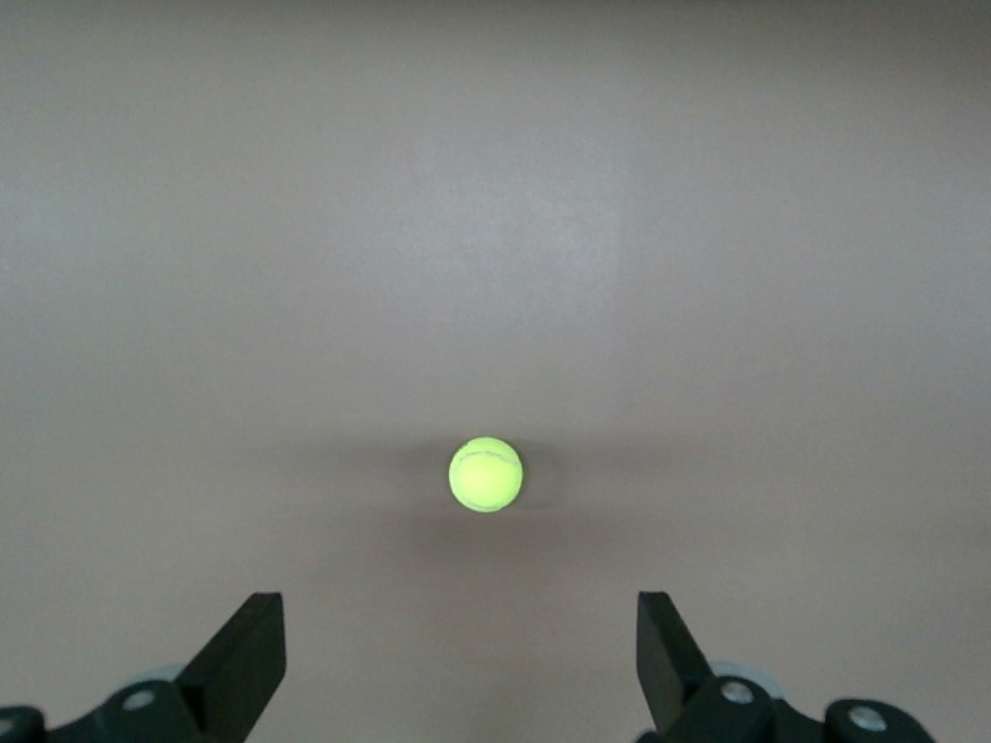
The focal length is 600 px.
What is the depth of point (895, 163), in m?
0.526
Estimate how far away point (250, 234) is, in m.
0.542
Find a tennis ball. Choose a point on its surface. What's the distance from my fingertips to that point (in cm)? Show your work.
Where the fingertips would meet: at (462, 605), depth ≈ 16.4 cm
Tennis ball: at (486, 468), depth ≈ 49.4 cm
Ahead = object depth - fingertip depth = 49.4 - 16.4 = 33.0 cm
Right of the fingertips ≈ -0.1 cm
Down from the fingertips ≈ 1.2 cm
Straight-line distance = sqrt(ahead^2 + right^2 + down^2) = sqrt(33.0^2 + (-0.1)^2 + 1.2^2) = 33.0 cm
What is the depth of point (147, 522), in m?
0.577
